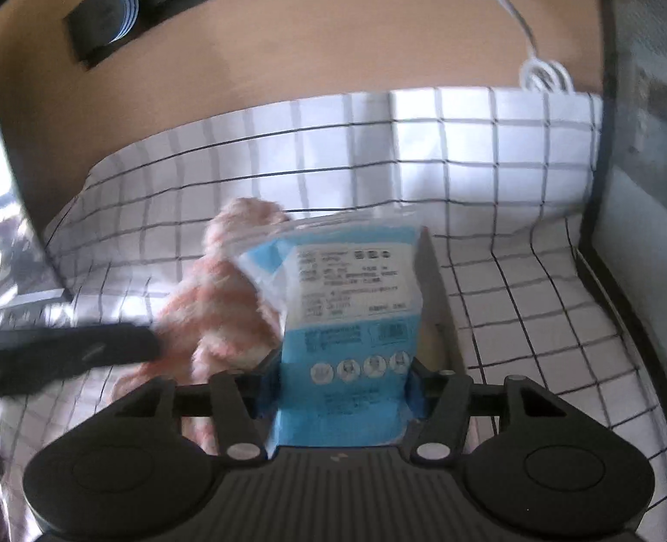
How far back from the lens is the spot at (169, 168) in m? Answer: 0.277 m, roughly.
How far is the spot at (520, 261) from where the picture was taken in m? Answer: Depth: 0.269 m.
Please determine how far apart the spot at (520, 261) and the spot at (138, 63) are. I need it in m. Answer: roughly 0.412 m
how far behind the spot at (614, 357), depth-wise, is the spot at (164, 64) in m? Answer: 0.045 m behind.
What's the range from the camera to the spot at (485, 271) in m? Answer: The camera is 0.277 m from the spot at (485, 271).
